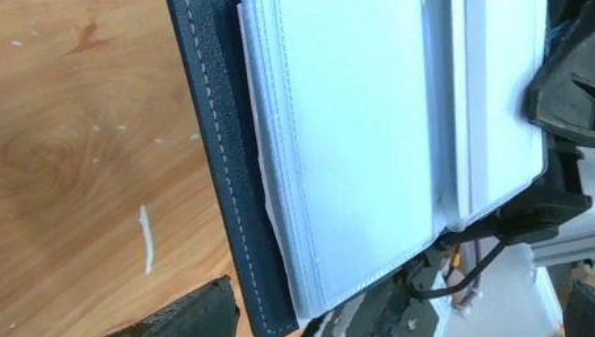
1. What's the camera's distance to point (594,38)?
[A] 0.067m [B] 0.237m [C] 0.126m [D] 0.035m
[B] 0.237m
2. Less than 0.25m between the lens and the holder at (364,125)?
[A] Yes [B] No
[A] Yes
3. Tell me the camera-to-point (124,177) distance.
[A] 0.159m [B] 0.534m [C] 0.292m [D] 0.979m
[C] 0.292m
